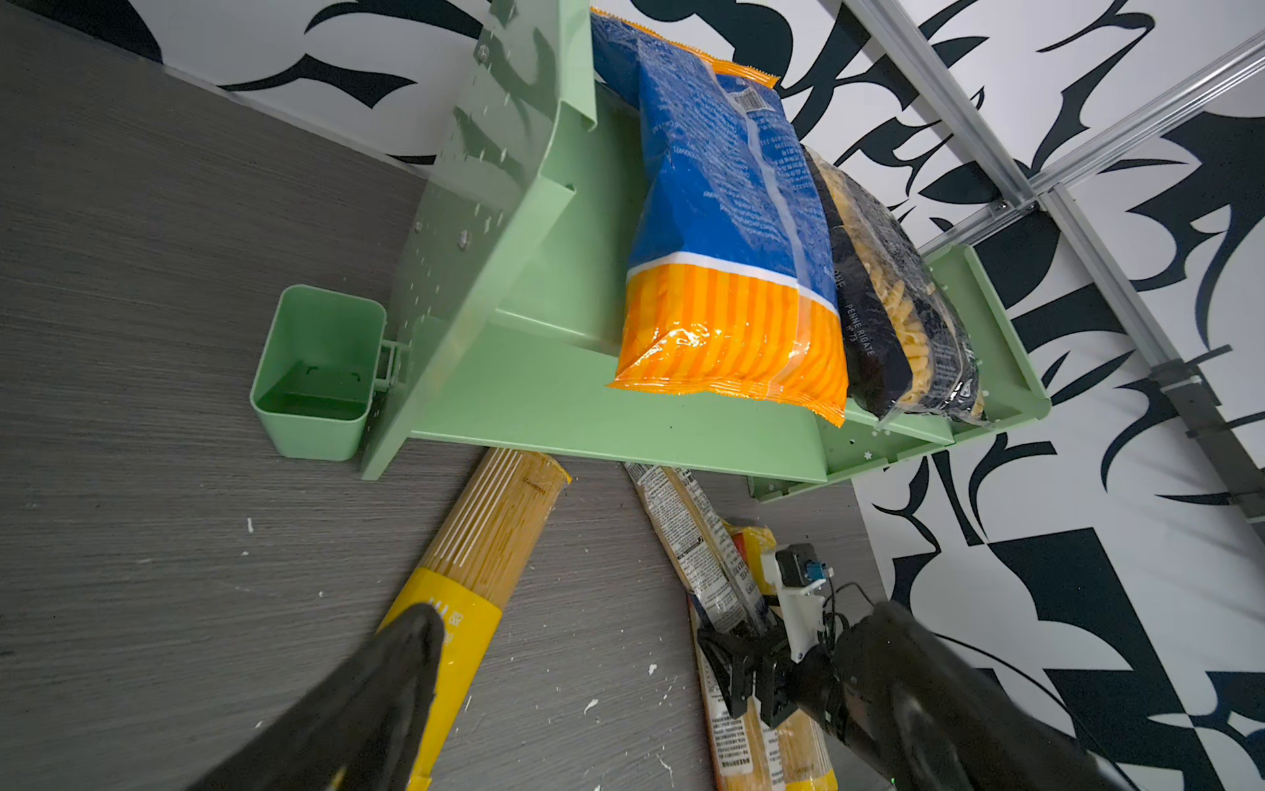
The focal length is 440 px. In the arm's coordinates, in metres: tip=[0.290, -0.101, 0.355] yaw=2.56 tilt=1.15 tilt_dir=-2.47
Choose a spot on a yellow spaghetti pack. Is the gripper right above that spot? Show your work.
Yellow spaghetti pack: at (479, 548)
Going straight down, the gripper lands at: (377, 676)
Offset right in the image ≈ 0.049 m
Offset up in the image ≈ 0.086 m
Image right, in the arm's axes = (cos(yaw), sin(yaw)) = (cos(2.56), sin(2.56)) = (-0.836, 0.549)
Image up, in the arm's axes = (-sin(yaw), cos(yaw)) = (-0.549, -0.836)
Move = offset right × image right + offset up × image up = 0.049 × (-0.836, 0.549) + 0.086 × (-0.549, -0.836) = (-0.088, -0.045) m
New position = tip + move = (0.290, -0.101) + (-0.088, -0.045) = (0.202, -0.146) m
Length of the move = √((-0.088)² + (-0.045)²) = 0.099 m
Lined up (within 0.02 m)? 0.099 ≥ 0.02, so no
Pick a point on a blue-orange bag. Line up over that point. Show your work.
Blue-orange bag: at (725, 226)
Going straight down, the gripper lands at: (377, 676)
Offset right in the image ≈ 0.050 m
Offset up in the image ≈ 0.162 m
Image right, in the arm's axes = (cos(yaw), sin(yaw)) = (cos(2.56), sin(2.56)) = (-0.836, 0.549)
Image up, in the arm's axes = (-sin(yaw), cos(yaw)) = (-0.549, -0.836)
Move = offset right × image right + offset up × image up = 0.050 × (-0.836, 0.549) + 0.162 × (-0.549, -0.836) = (-0.131, -0.108) m
New position = tip + move = (0.290, -0.101) + (-0.131, -0.108) = (0.159, -0.209) m
Length of the move = √((-0.131)² + (-0.108)²) = 0.170 m
Lined up before the move (within 0.02 m)? 0.170 ≥ 0.02, so no
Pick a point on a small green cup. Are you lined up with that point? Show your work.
Small green cup: at (315, 370)
Going straight down, the gripper lands at: (377, 676)
Offset right in the image ≈ -0.110 m
Offset up in the image ≈ 0.202 m
Image right, in the arm's axes = (cos(yaw), sin(yaw)) = (cos(2.56), sin(2.56)) = (-0.836, 0.549)
Image up, in the arm's axes = (-sin(yaw), cos(yaw)) = (-0.549, -0.836)
Move = offset right × image right + offset up × image up = -0.110 × (-0.836, 0.549) + 0.202 × (-0.549, -0.836) = (-0.019, -0.229) m
New position = tip + move = (0.290, -0.101) + (-0.019, -0.229) = (0.271, -0.330) m
Length of the move = √((-0.019)² + (-0.229)²) = 0.230 m
Lined up (within 0.02 m)? 0.230 ≥ 0.02, so no
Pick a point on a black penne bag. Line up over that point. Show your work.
Black penne bag: at (897, 302)
Going straight down, the gripper lands at: (377, 676)
Offset right in the image ≈ 0.246 m
Offset up in the image ≈ 0.224 m
Image right, in the arm's axes = (cos(yaw), sin(yaw)) = (cos(2.56), sin(2.56)) = (-0.836, 0.549)
Image up, in the arm's axes = (-sin(yaw), cos(yaw)) = (-0.549, -0.836)
Move = offset right × image right + offset up × image up = 0.246 × (-0.836, 0.549) + 0.224 × (-0.549, -0.836) = (-0.329, -0.052) m
New position = tip + move = (0.290, -0.101) + (-0.329, -0.052) = (-0.039, -0.153) m
Length of the move = √((-0.329)² + (-0.052)²) = 0.333 m
Lined up before the move (within 0.02 m)? 0.333 ≥ 0.02, so no
